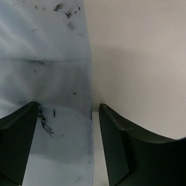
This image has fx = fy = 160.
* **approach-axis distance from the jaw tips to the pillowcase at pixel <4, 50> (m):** 0.03
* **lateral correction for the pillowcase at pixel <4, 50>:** left
